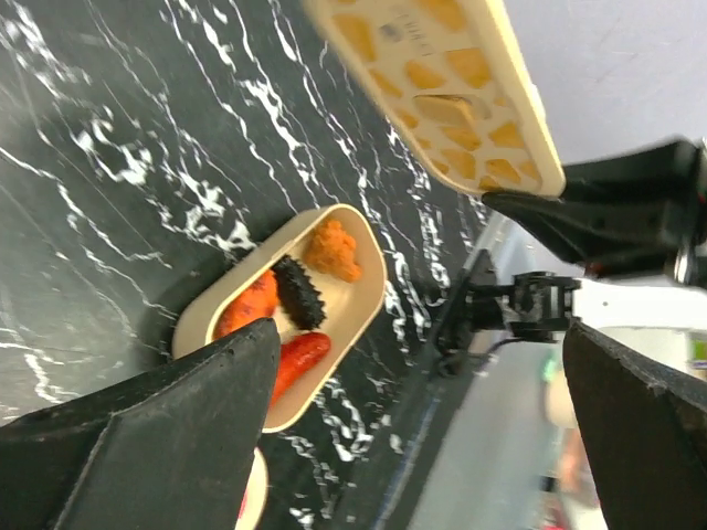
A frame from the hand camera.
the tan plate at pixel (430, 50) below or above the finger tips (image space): above
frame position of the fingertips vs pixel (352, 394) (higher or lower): higher
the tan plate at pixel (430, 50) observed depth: 22 cm
